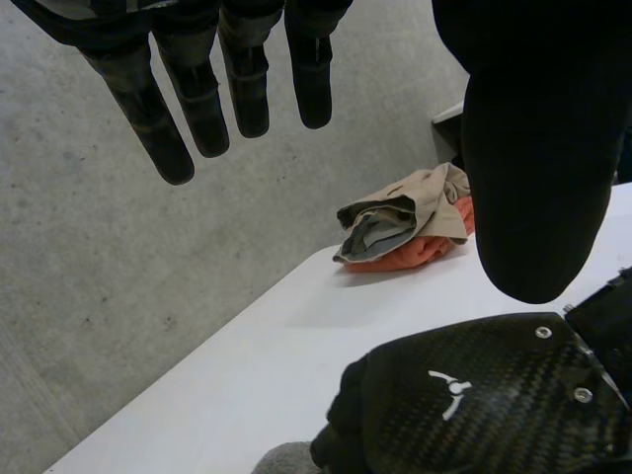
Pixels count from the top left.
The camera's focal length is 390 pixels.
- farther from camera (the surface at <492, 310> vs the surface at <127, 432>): The surface at <127, 432>.
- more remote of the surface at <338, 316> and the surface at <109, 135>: The surface at <109, 135>.
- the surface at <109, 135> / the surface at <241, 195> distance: 29.0 cm.
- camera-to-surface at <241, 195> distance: 87.8 cm.
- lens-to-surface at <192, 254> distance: 76.5 cm.
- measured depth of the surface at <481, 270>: 53.0 cm.
